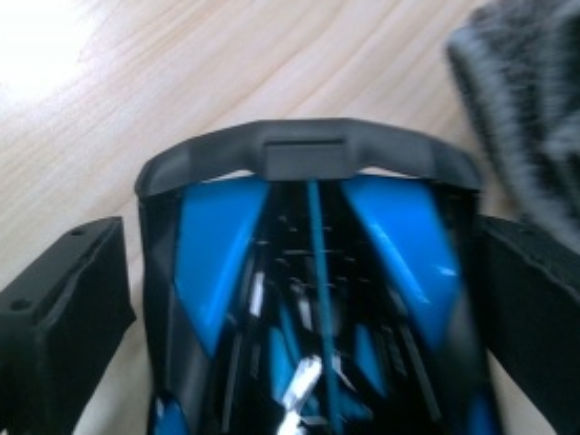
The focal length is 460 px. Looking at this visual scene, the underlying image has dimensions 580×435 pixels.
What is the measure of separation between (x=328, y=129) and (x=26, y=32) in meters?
0.127

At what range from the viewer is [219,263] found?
0.241ft

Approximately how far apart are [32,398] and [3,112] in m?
0.106

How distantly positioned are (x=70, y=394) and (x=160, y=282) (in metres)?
0.021

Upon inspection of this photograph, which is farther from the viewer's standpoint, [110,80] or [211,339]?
[110,80]

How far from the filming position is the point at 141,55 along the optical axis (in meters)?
0.147

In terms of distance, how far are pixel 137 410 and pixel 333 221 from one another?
2.50 inches

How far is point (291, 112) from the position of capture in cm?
14.1

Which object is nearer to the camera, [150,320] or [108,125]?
[150,320]

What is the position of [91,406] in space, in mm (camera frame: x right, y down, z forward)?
(-45, 43, 99)

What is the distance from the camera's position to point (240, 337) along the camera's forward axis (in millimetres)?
72

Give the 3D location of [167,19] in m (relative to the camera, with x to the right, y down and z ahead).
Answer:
(-0.043, -0.069, 0.155)

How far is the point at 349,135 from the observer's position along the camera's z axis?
8.1 centimetres

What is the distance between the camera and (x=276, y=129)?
3.14 inches

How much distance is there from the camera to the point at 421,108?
0.478 feet

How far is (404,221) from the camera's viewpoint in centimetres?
7.9

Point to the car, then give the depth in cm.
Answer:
(309, 278), 7.6 cm

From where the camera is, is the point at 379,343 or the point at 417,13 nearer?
the point at 379,343
